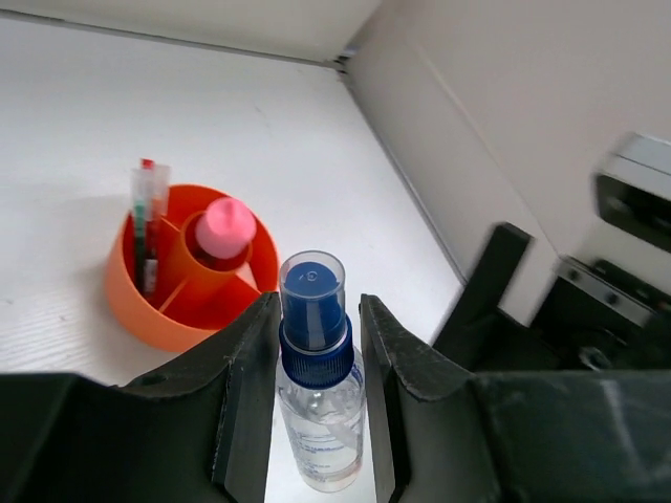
| depth separation the point at (191, 467) to the point at (354, 283) (mm) | 537 |
| the point at (224, 393) vs the point at (375, 274) nearer | point at (224, 393) |
| the point at (69, 37) camera depth (mm) | 493 |
| distance the point at (98, 165) to the point at (375, 274) (mm) | 395 |
| the point at (354, 283) to the point at (176, 211) straight line (mm) | 281 |
